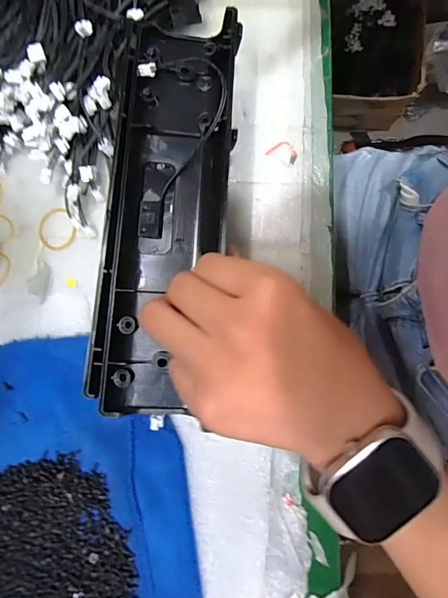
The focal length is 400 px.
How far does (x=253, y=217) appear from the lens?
0.920ft

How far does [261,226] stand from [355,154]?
294 mm

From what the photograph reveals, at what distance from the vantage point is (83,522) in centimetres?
28.6

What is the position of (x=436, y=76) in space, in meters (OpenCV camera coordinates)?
(0.552, -0.576, 0.940)

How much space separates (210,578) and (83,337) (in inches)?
6.75

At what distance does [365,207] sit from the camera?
0.462 meters

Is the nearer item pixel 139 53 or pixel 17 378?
pixel 139 53

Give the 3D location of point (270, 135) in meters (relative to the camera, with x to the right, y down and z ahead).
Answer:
(0.035, -0.123, 0.280)

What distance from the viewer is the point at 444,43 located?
79.1 centimetres

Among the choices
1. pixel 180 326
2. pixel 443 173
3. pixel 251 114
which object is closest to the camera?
pixel 180 326

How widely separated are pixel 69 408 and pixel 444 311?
319 millimetres

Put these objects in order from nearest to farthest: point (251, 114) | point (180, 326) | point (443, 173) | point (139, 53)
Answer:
point (180, 326) < point (139, 53) < point (251, 114) < point (443, 173)

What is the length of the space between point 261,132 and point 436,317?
23.5cm

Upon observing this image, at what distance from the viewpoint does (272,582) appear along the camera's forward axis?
28.7cm

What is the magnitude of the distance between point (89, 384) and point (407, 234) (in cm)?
33.0

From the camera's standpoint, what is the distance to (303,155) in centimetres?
28.0

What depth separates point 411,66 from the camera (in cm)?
82.4

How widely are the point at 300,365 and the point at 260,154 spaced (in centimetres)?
16.7

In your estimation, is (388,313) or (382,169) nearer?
(388,313)

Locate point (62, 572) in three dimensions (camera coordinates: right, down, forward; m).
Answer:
(-0.099, 0.163, 0.284)

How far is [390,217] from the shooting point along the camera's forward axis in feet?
1.438

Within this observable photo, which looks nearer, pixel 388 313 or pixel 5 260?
pixel 5 260

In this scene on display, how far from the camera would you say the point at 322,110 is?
0.281 meters
